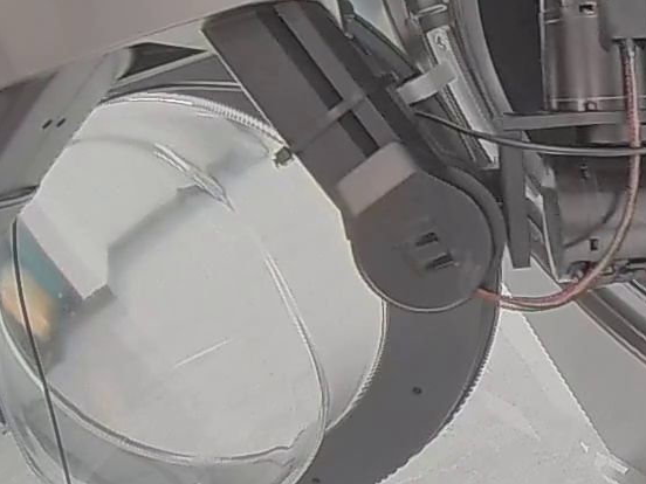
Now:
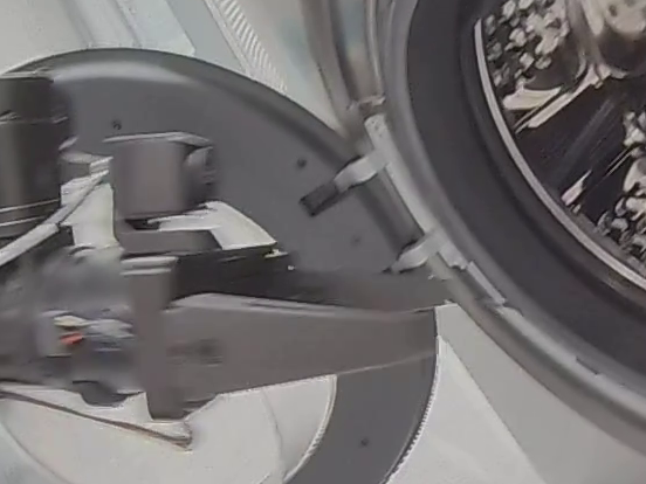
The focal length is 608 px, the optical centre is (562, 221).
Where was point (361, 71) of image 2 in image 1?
out of view
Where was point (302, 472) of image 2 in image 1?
[345, 424]
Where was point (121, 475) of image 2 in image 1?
[151, 415]
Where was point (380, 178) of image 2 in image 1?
[441, 98]
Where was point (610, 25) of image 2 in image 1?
out of view
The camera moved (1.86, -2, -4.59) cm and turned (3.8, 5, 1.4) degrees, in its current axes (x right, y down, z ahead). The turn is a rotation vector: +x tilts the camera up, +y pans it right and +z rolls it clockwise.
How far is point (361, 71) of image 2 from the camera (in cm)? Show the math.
In image 1: out of view, so can't triangulate
Depth ≈ 38.2 cm
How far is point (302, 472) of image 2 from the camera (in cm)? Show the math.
In image 1: (345, 424)
Lens distortion: too large to triangulate
Depth ≈ 46.1 cm
